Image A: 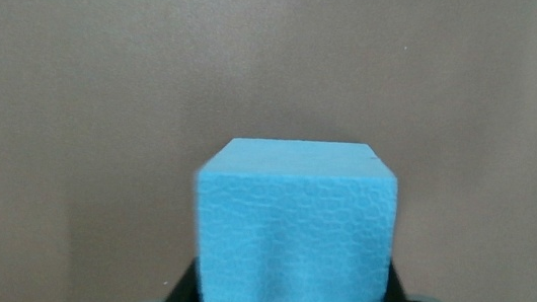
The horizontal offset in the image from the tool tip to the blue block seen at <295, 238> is 3 millimeters right.
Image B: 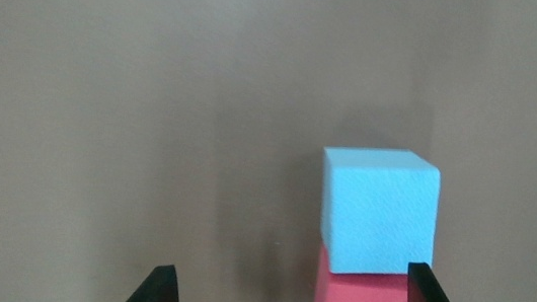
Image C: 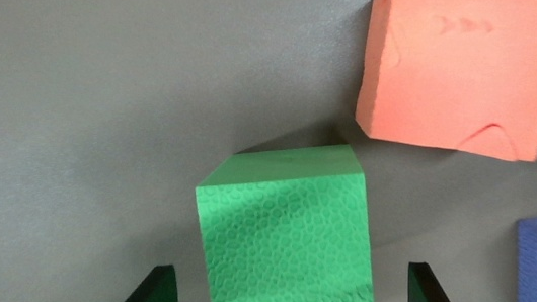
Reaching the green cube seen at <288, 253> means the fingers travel 0 millimeters left, 18 millimeters up and 23 millimeters back.
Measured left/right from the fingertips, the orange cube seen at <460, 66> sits 60 millimeters right.
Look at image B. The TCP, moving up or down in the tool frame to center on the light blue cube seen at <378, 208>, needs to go 13 millimeters up.
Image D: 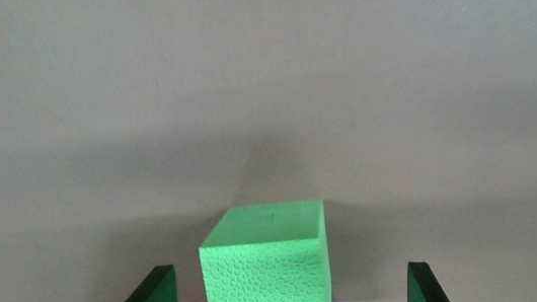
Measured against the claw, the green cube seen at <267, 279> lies left.
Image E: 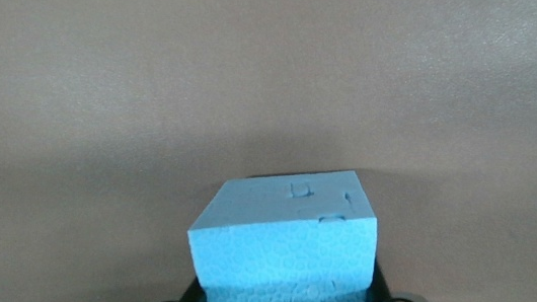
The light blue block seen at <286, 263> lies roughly 45 millimeters from the fingertips.
